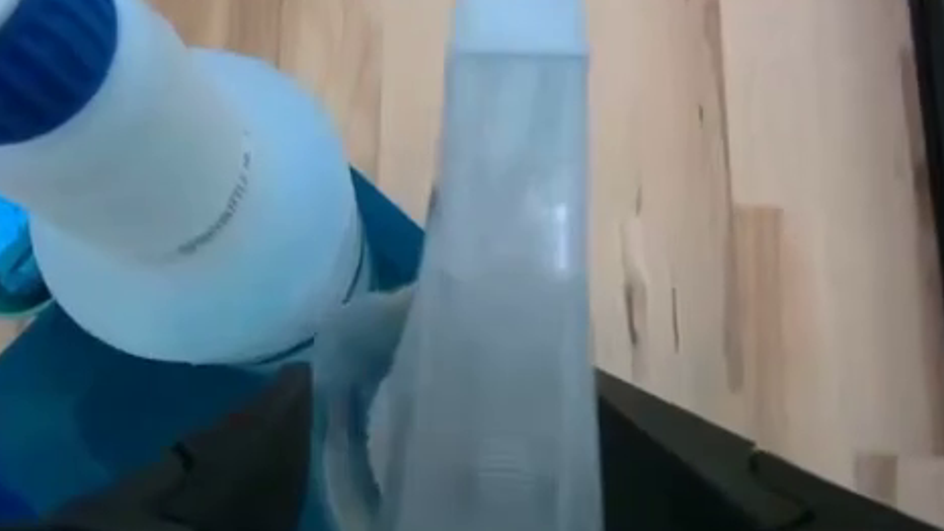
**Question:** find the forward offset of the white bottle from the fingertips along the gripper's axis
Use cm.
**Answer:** 2.2 centimeters

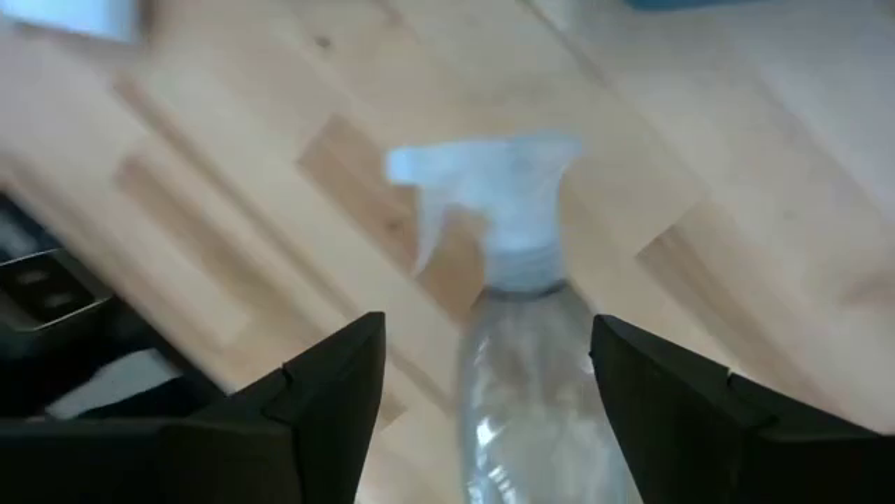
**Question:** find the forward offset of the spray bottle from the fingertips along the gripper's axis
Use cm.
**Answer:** 9.7 centimeters

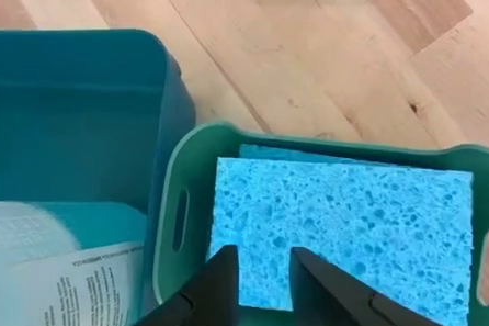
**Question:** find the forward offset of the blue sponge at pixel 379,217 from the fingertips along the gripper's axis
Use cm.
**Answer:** 3.4 centimeters

